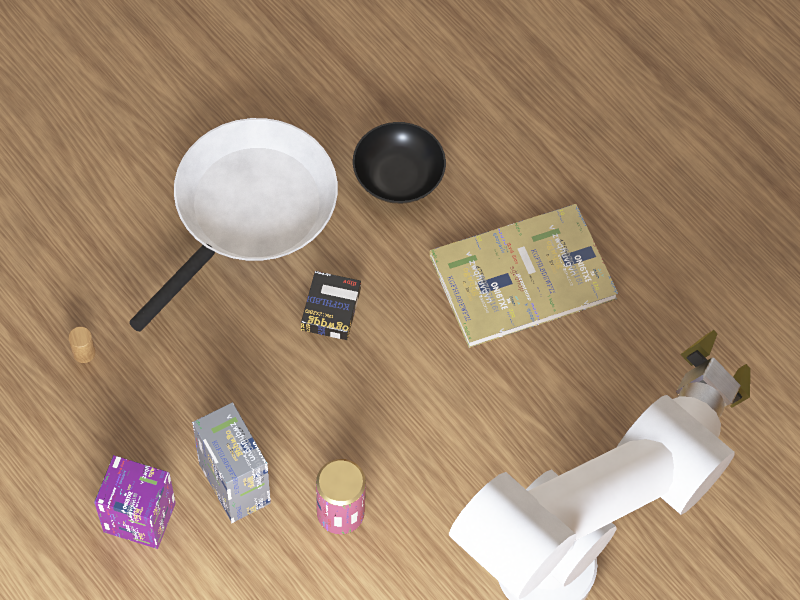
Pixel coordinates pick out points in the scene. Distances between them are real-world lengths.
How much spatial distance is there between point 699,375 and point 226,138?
0.834 metres

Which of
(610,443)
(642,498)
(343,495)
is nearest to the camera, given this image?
(642,498)

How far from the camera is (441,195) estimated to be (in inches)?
117.34

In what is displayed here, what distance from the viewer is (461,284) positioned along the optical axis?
2895 millimetres

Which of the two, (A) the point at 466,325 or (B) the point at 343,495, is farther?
(A) the point at 466,325

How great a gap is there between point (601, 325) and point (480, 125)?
0.375 meters

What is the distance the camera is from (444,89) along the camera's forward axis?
10.050ft

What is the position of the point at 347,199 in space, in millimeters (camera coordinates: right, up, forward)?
(-78, 150, 2973)

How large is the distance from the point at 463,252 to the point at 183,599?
0.651 metres

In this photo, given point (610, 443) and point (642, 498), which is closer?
point (642, 498)

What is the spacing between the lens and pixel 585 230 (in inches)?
115.78

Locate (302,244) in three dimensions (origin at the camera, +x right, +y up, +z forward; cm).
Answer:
(-14.1, 8.0, 289.1)

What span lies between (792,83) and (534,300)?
0.568m

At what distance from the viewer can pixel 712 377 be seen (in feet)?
8.455

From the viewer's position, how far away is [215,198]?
2962 mm

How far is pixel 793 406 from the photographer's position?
2845 millimetres

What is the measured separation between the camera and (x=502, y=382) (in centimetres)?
284.8
